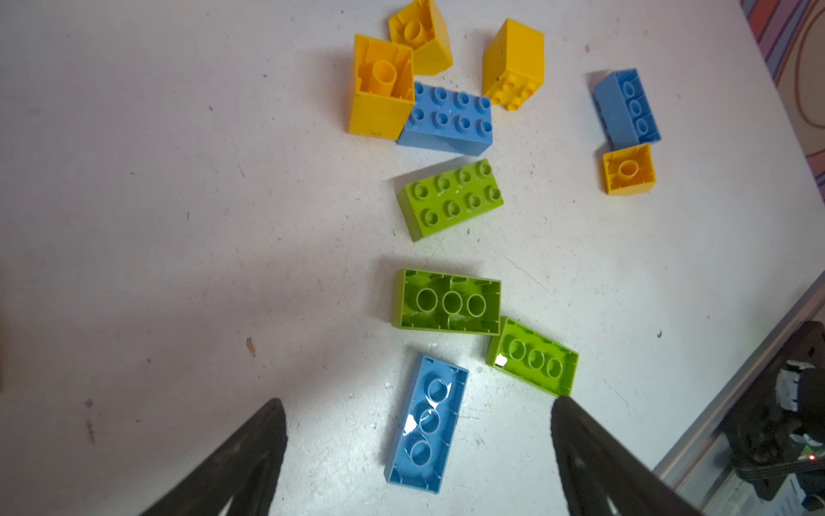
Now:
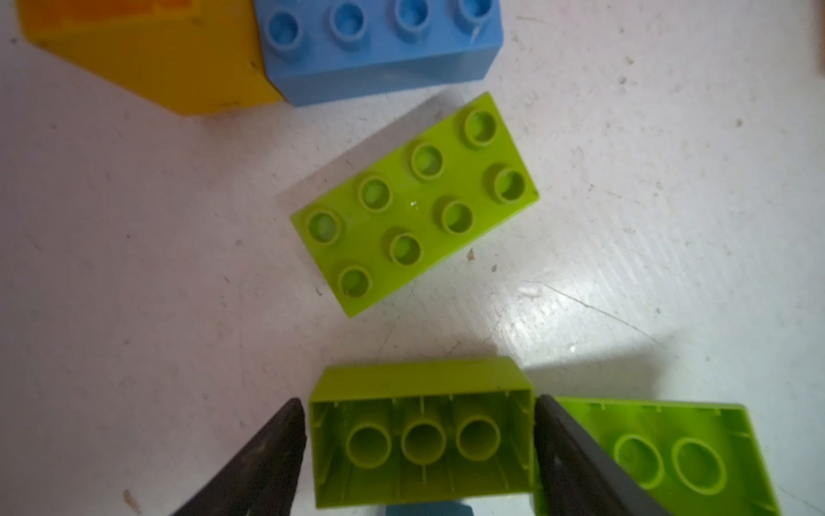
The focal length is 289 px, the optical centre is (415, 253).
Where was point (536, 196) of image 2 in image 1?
[503, 203]
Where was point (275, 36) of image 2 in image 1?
[414, 115]
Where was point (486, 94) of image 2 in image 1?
[485, 159]
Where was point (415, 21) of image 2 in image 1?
[464, 126]
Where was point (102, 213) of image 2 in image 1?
[287, 166]
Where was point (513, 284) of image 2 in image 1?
[487, 250]
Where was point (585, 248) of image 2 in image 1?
[517, 239]
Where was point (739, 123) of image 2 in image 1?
[573, 201]
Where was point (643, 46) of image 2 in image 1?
[538, 161]
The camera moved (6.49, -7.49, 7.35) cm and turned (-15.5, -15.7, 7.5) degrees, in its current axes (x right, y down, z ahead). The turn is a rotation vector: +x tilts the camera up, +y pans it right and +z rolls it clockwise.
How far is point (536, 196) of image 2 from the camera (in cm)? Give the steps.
In image 1: (503, 203)
Lens distortion: small
Without the rotation = (503, 203) rotated by (15.5, 15.7, -7.5) degrees = (600, 81)
Disparity in y = 81 - 196 = -115 px
Pixels from centre = 81 - 253 = -172 px
Depth = (focal length · move down - pixels from centre · move ahead) / disparity = (289 · (-7.49) - (-172) · 7.35) / (-115) = (-2164.61 - (-1264.2)) / (-115) = -900.41 / (-115) = 7.8 cm
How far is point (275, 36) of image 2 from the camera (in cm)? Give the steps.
In image 1: (414, 115)
Lens distortion: small, but non-square pixels can throw off triangulation
Depth ≈ 7.3 cm
